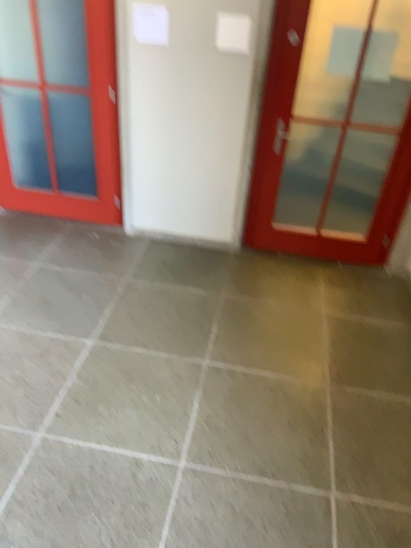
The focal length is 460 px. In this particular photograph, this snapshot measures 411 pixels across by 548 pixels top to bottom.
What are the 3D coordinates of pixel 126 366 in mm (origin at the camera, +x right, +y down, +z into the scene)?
(-462, 577, 2693)

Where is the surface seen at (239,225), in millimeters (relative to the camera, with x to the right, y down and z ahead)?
(286, -353, 3719)

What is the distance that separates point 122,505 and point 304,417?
3.42 ft

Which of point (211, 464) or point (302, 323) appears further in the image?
point (302, 323)

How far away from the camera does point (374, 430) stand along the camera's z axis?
8.02ft

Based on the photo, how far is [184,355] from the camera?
110 inches

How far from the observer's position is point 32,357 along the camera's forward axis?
269 cm

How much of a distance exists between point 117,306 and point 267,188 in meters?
1.47

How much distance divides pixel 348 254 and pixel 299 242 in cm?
42

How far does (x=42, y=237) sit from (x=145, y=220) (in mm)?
855

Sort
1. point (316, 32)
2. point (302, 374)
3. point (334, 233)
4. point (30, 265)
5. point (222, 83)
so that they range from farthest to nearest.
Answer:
1. point (334, 233)
2. point (30, 265)
3. point (222, 83)
4. point (316, 32)
5. point (302, 374)

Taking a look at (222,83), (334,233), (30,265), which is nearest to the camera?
(222,83)

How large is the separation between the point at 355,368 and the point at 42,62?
3030 mm

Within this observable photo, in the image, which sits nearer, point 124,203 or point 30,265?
point 30,265

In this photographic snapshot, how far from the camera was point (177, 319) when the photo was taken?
10.0 ft

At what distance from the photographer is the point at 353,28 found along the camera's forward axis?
2904mm

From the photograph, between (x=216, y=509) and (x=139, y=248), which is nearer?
(x=216, y=509)

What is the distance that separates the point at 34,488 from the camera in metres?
2.07

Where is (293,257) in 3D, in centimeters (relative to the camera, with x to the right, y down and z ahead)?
(74, -9, 381)

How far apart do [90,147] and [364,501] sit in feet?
9.96

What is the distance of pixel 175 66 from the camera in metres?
3.13

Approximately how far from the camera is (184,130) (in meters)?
3.38

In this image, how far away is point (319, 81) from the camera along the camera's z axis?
10.2 feet
